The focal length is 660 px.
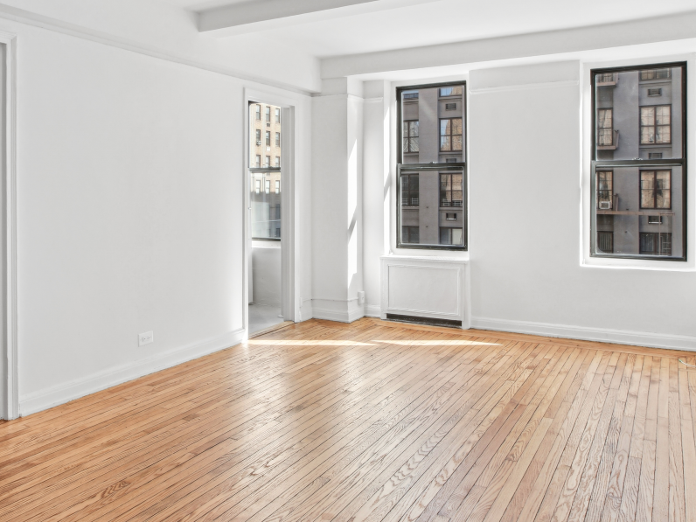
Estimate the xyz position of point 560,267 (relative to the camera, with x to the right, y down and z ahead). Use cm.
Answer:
(194, 4, 616)

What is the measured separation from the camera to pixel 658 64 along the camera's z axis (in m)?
5.85

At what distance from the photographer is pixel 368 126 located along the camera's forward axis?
22.9 feet

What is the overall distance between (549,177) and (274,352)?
2950mm

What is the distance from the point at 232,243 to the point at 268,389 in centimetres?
161

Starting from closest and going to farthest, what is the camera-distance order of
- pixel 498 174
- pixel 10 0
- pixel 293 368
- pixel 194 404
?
pixel 10 0, pixel 194 404, pixel 293 368, pixel 498 174

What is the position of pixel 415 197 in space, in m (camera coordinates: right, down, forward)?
(0.72, -0.69, 7.07)

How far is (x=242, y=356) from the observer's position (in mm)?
5533

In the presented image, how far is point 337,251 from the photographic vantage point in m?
6.88

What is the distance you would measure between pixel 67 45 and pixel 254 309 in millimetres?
4027

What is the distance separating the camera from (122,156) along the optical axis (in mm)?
4603

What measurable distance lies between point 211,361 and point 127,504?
2.37 m

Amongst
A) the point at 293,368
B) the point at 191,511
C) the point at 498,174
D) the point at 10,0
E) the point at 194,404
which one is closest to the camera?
the point at 191,511

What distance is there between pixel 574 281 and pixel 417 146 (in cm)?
211

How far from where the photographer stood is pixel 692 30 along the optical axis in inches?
203

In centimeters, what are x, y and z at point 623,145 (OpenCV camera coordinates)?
(251, -106, 605)

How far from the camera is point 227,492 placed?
10.2 ft

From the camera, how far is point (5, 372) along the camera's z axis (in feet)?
13.2

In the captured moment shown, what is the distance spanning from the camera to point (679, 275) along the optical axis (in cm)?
574

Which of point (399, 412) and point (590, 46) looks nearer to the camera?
point (399, 412)

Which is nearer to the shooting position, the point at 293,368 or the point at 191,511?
the point at 191,511

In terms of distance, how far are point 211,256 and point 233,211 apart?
18.8 inches

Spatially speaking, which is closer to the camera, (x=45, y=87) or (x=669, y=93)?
(x=45, y=87)
